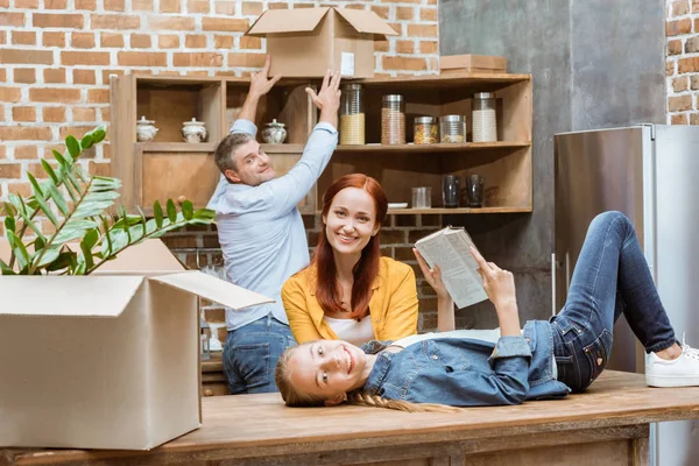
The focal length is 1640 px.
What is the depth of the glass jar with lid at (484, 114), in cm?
753.3
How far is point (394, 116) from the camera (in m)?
7.515
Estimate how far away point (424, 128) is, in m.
7.539
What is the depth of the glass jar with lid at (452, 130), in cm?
750.9
